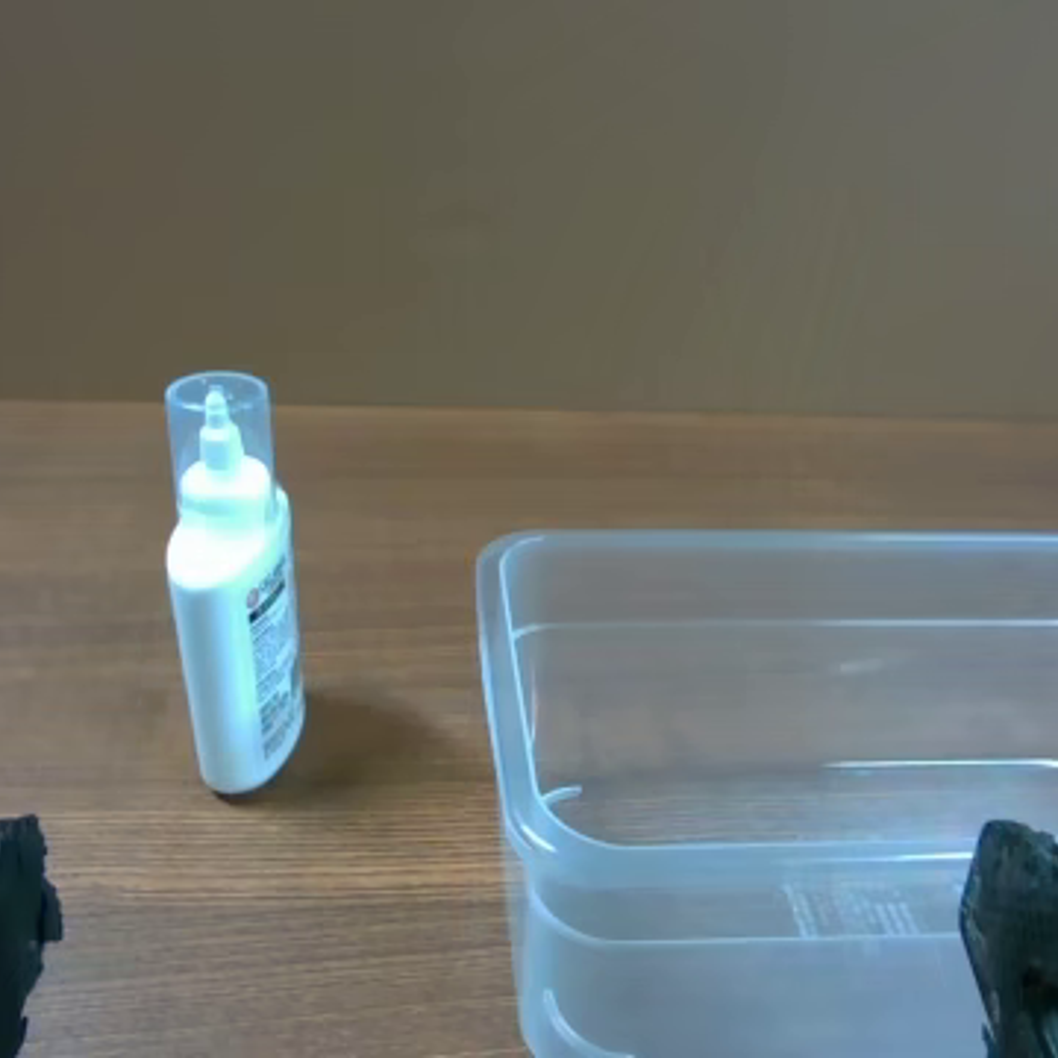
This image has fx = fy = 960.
How far is the container at x=789, y=700 away from the small white bottle at x=227, y=553? 19.8 cm.
Does the small white bottle at x=227, y=553 fit in 7.2 cm of space side to side? Reply YES or NO. YES.
What length does the small white bottle at x=227, y=553 have? 14.1 cm.
For this image, determine the depth of the container at x=789, y=700. 33.8 cm.
How far away from the viewer does the small white bottle at x=227, y=553 sit? 28.5 cm.
